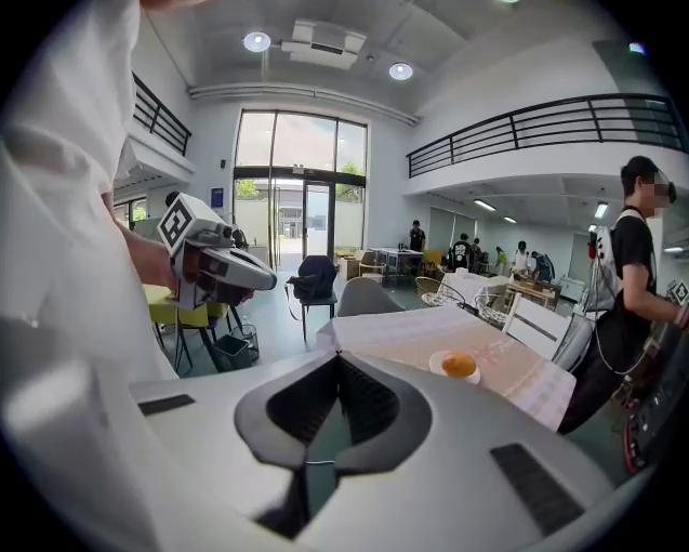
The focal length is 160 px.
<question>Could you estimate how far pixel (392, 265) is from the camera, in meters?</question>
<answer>3.58 m</answer>
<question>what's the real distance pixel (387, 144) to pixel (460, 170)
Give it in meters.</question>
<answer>2.31 m</answer>
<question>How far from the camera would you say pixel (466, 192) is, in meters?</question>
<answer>3.41 m</answer>
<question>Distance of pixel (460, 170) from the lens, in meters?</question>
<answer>2.66 m</answer>
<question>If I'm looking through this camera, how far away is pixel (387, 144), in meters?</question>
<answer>3.87 m</answer>
